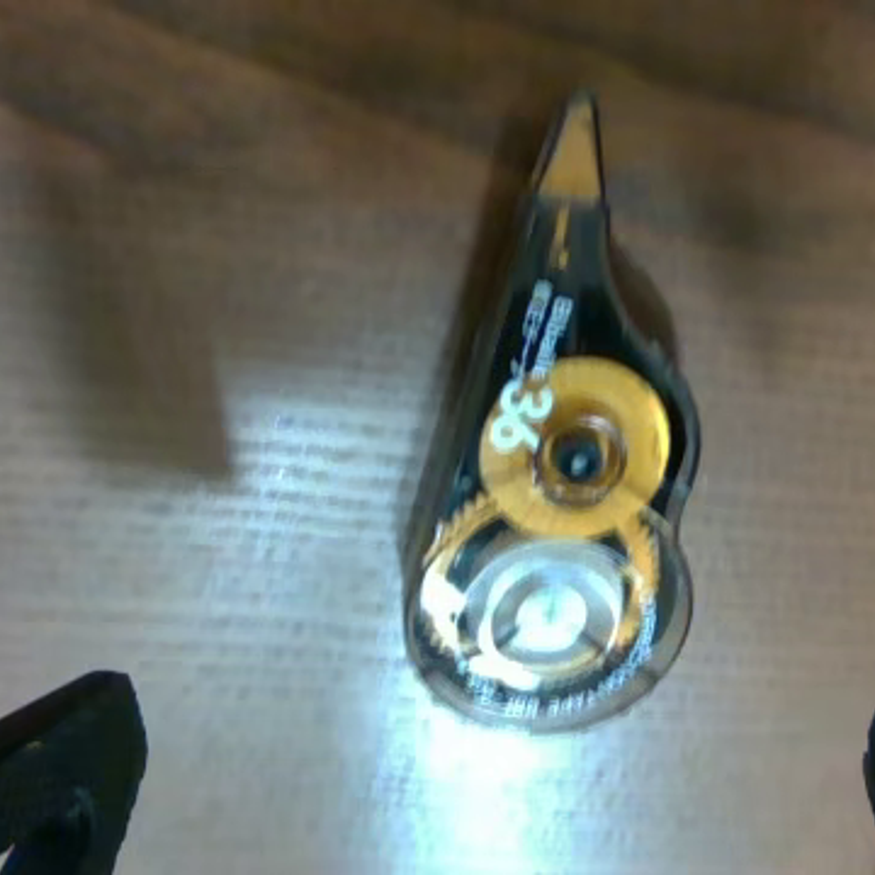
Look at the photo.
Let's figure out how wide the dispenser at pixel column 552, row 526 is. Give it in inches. 1.5 in or so.
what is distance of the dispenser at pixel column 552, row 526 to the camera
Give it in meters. 0.120 m or so.
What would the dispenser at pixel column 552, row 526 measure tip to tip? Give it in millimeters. About 99 mm.
